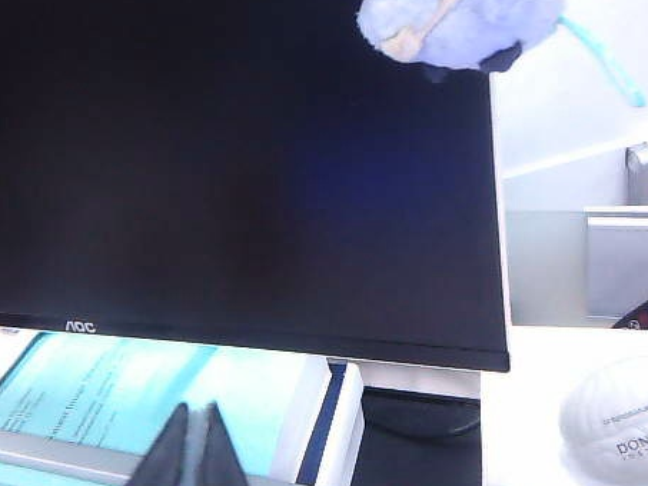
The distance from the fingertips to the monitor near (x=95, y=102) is 25 cm.
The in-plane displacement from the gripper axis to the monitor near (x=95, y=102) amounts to 8 cm to the left and 6 cm down.
